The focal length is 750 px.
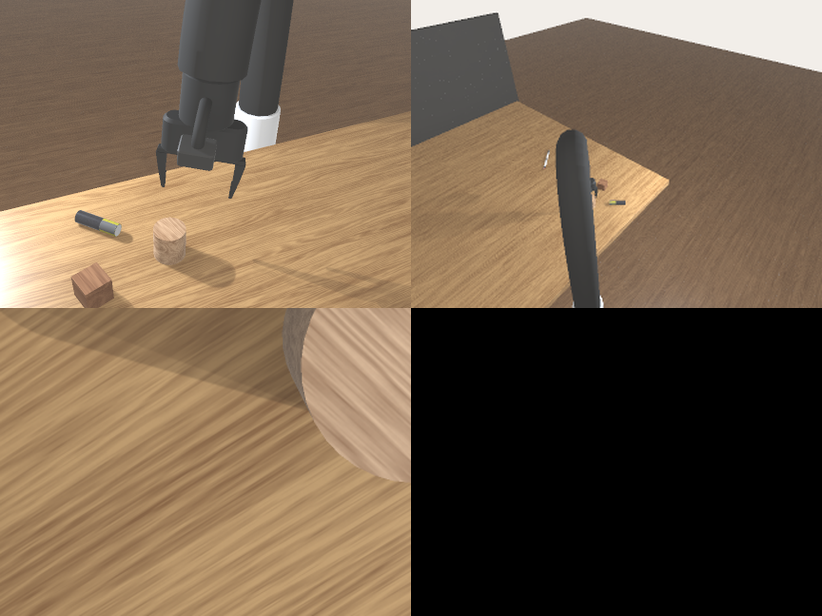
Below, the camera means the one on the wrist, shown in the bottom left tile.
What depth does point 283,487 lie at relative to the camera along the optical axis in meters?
0.178

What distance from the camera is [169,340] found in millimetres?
169

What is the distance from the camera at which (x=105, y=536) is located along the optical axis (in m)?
0.182

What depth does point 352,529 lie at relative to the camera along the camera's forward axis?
0.180m

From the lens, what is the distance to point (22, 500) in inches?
7.10

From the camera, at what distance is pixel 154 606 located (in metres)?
0.187

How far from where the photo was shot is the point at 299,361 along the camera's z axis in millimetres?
129
